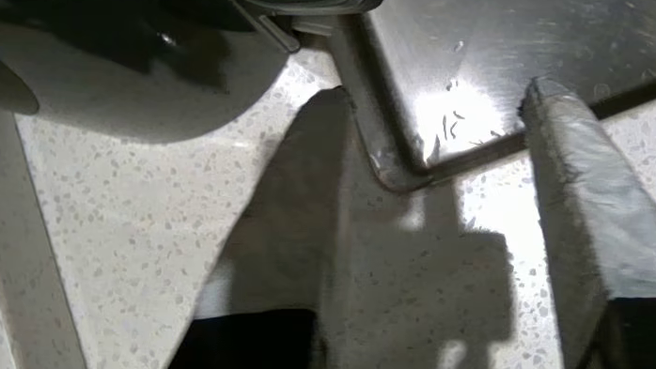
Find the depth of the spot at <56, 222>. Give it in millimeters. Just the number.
311
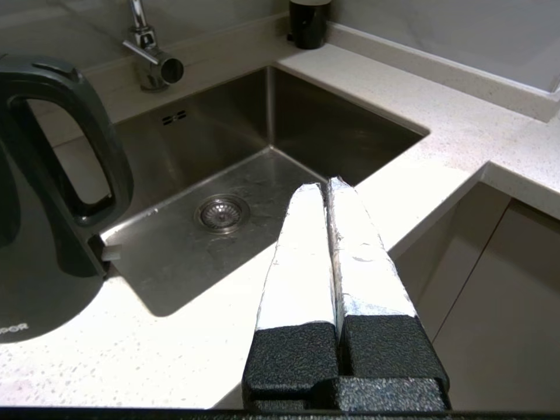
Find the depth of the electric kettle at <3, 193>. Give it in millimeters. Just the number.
275
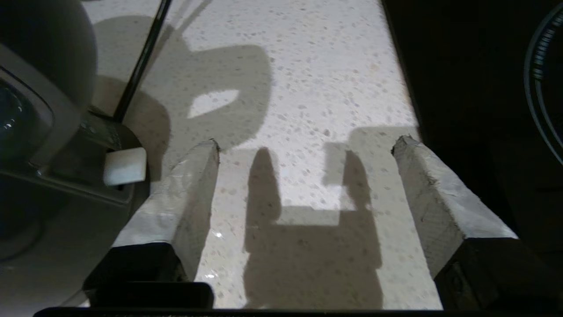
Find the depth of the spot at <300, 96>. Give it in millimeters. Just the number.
195
